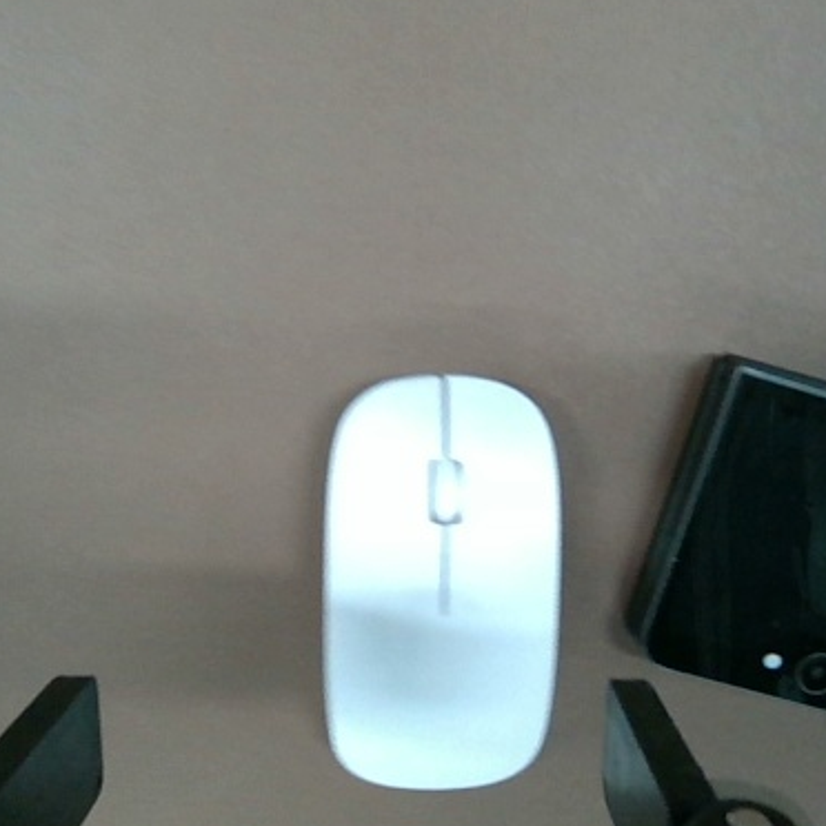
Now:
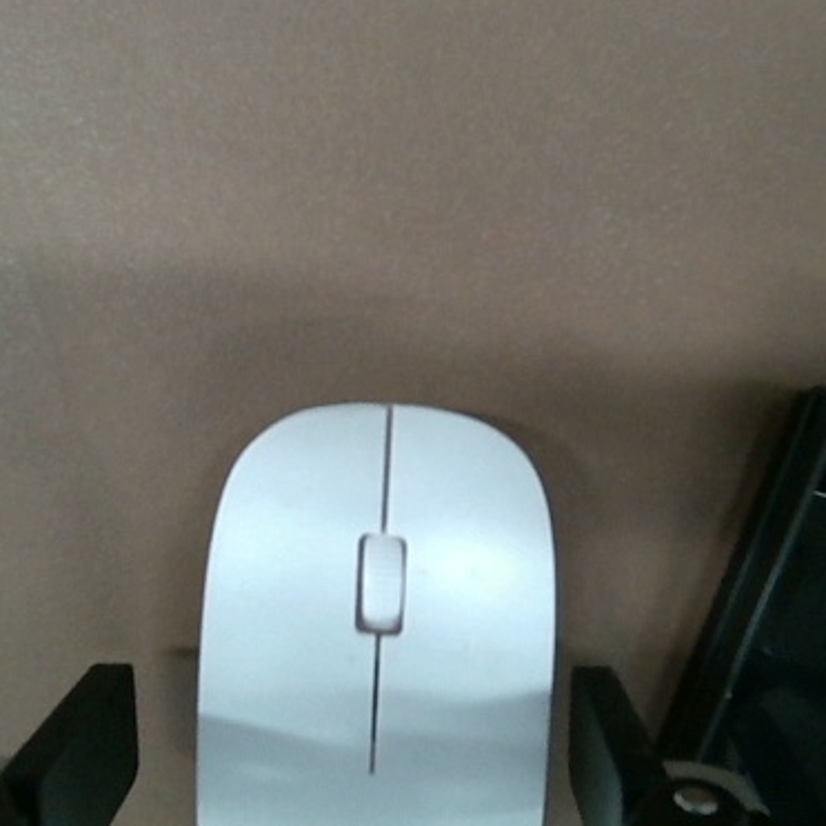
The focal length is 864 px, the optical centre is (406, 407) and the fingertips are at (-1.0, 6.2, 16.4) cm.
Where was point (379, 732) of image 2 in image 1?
[448, 589]
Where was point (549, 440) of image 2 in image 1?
[549, 397]
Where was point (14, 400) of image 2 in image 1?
[157, 384]
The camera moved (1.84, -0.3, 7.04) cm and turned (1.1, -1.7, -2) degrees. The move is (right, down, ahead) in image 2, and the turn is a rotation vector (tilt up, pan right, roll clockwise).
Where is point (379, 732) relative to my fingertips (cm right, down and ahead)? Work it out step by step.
Same point in image 1: (448, 589)
Lens distortion: small
Corrected for the turn = (448, 589) rotated by (-1.1, 1.7, 2) degrees = (467, 609)
Disparity in y = 609 - 732 = -123 px
Pixels from centre = 609 - 407 = 202 px
Depth = (focal length × move down - pixels from centre × move ahead) / disparity = (864 × (-0.3) - 202 × 7.04) / (-123) = (-259.2 - 1422.08) / (-123) = -1681.28 / (-123) = 13.7 cm
Right of the camera = (x - centre x) × depth / focal length = (379 - 406) × 13.7 / 864 = -0.4 cm
Down from the camera = (y - centre y) × depth / focal length = (732 - 407) × 13.7 / 864 = 5.2 cm
Offset = (right, down, depth) - fingertips = (-0.4, 5.2, 13.7) - (-1.0, 6.2, 16.4) = (0.6, -1.0, -2.7) cm
Between the fingers? maybe
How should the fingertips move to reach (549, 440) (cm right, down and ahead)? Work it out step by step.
Same point in image 1: (549, 397)
Lens distortion: small
Corrected for the turn = (549, 397) rotated by (-1.1, 1.7, 2) degrees = (575, 419)
Disparity in x = 575 - 549 = 26 px
Pixels from centre = 575 - 406 = 169 px
Depth = (focal length × move right - pixels from centre × move ahead) / disparity = (864 × 1.84 - 169 × 7.04) / 26 = (1589.76 - 1189.76) / 26 = 400 / 26 = 15.4 cm
Right of the camera = (x - centre x) × depth / focal length = (549 - 406) × 15.4 / 864 = 2.5 cm
Down from the camera = (y - centre y) × depth / focal length = (440 - 407) × 15.4 / 864 = 0.6 cm
Offset = (right, down, depth) - fingertips = (2.5, 0.6, 15.4) - (-1.0, 6.2, 16.4) = (3.5, -5.6, -1.0) cm
Between the fingers? no
